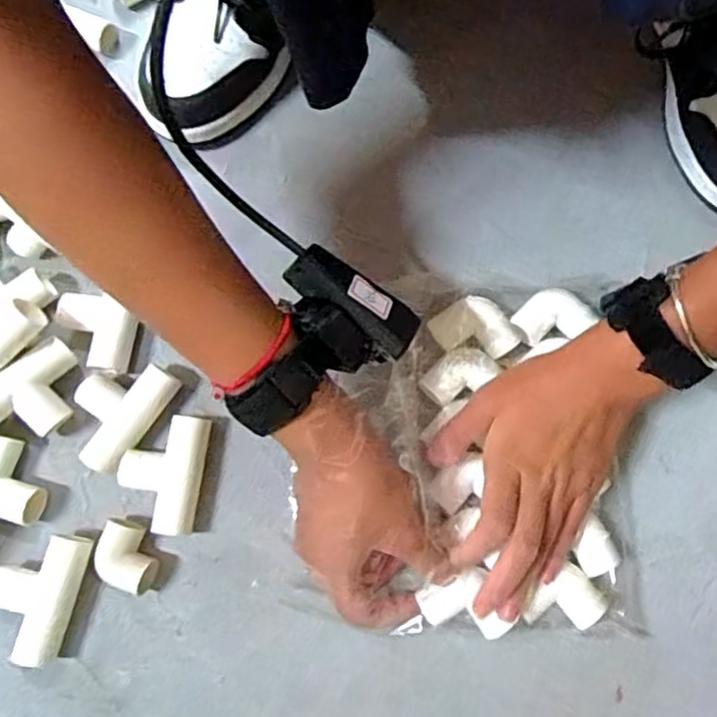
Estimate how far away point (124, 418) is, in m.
0.40
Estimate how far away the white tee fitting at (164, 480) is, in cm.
39.9
